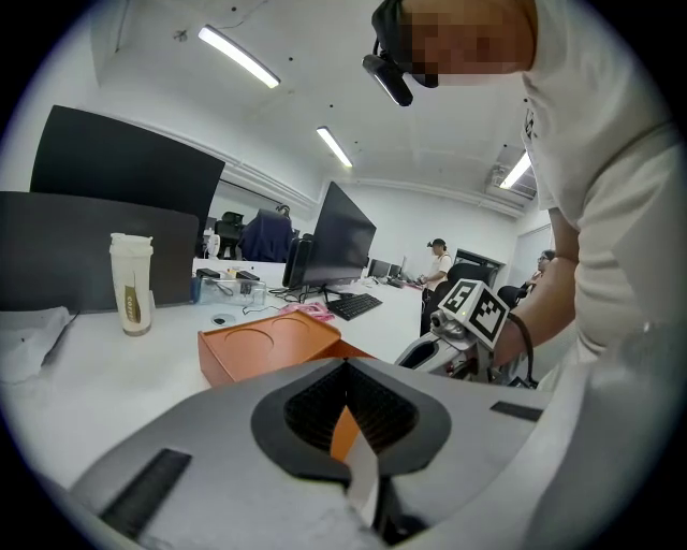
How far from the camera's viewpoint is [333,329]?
0.362m

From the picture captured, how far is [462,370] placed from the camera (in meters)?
0.184

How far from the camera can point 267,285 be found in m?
0.766

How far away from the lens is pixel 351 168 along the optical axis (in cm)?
391.5

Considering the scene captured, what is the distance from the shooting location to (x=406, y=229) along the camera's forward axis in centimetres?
352.1

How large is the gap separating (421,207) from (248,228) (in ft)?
11.765

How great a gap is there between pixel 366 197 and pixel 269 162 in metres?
2.416

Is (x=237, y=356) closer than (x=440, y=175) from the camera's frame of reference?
Yes

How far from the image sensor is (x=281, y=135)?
2.821m

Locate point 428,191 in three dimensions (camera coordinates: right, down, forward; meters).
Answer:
(1.900, -1.843, 3.123)

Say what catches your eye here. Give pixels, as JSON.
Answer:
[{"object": "white cup", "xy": [131, 285]}]

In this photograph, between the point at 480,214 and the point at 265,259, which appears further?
the point at 480,214

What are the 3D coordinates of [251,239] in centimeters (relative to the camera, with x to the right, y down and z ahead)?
(-74.5, -28.7, 119.2)

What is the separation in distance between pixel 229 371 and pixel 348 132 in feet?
13.221

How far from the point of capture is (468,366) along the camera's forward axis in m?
0.177

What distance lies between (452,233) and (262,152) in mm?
4423

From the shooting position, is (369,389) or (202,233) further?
(202,233)

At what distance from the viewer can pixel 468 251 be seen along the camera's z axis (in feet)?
9.877
